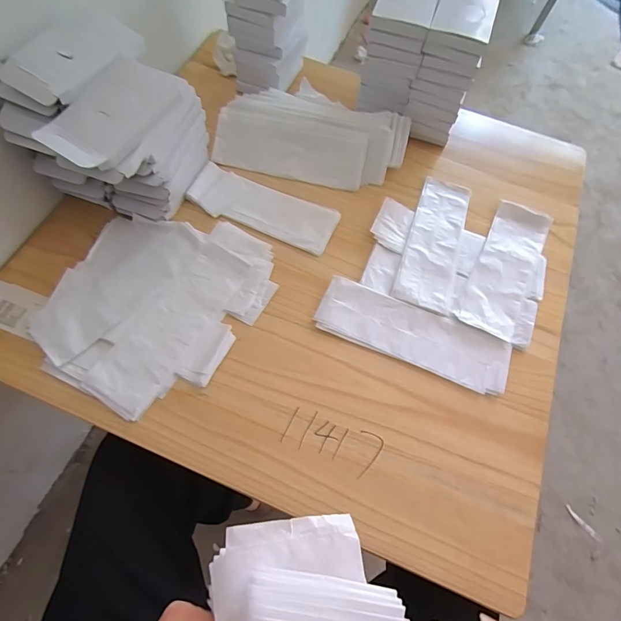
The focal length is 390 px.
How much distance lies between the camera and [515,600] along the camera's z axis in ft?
1.358

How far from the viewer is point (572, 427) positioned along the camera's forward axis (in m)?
0.942

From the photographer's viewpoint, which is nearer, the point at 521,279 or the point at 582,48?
the point at 521,279

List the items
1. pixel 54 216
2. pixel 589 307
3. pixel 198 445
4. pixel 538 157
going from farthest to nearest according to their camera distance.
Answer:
1. pixel 589 307
2. pixel 538 157
3. pixel 54 216
4. pixel 198 445

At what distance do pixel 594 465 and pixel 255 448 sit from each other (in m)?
0.886

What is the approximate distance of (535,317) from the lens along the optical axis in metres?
0.548

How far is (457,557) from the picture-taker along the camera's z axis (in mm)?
435

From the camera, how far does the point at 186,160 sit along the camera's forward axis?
1.852 ft

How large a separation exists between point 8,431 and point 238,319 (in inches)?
19.41

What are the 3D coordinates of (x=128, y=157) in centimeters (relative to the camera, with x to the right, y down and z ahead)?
(-20.9, -17.6, 44.8)

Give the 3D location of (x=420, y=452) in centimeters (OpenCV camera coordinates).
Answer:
(13.5, 17.5, 47.9)

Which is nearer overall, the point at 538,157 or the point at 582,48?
the point at 538,157

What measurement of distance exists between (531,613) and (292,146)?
100.5 cm

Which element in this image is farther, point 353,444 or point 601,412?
point 601,412

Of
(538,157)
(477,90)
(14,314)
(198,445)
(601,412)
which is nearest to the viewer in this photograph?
(198,445)

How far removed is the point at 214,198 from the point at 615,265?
1.161 metres

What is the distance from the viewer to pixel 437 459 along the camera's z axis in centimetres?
47.8

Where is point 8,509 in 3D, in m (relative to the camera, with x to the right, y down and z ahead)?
(-0.565, 0.373, 0.730)

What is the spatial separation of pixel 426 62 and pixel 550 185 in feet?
0.963

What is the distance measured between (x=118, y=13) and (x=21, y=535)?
97.7 cm

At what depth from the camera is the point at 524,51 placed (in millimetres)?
1407

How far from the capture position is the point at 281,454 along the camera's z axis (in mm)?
465

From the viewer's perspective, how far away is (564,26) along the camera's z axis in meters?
1.518
